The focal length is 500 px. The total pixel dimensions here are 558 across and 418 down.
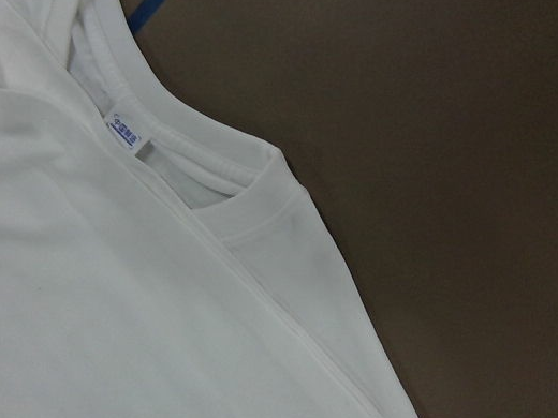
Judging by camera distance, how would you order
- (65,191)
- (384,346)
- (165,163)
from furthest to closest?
(65,191) → (165,163) → (384,346)

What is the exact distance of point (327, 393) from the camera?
276mm

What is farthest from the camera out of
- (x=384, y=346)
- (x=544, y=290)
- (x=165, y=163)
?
(x=165, y=163)

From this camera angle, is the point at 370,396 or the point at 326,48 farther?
the point at 370,396

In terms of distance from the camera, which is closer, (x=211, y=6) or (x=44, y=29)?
(x=211, y=6)

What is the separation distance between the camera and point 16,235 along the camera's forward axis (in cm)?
33.3

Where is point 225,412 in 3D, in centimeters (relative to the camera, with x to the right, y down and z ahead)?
(-3.1, 12.0, 30.0)

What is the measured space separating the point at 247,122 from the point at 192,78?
4.1cm

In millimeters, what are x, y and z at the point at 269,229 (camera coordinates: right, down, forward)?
(-5, 11, 270)

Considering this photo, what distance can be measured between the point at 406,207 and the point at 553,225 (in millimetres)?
67

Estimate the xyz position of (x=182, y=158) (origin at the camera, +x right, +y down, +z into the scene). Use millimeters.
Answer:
(-54, -29, 281)

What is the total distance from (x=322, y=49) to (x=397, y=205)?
0.287 feet

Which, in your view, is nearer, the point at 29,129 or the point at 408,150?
the point at 408,150

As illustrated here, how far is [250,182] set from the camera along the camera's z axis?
0.880 ft

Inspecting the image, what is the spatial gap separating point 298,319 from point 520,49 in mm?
175

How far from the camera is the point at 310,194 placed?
263 mm

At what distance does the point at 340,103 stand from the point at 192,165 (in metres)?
0.090

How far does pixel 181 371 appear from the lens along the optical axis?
1.003 ft

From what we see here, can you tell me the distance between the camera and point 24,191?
0.325 metres

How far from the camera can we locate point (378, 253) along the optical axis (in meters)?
0.256

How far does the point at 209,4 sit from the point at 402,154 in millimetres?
131

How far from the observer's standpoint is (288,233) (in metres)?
0.266

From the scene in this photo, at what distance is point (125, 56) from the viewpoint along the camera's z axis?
28.2 cm
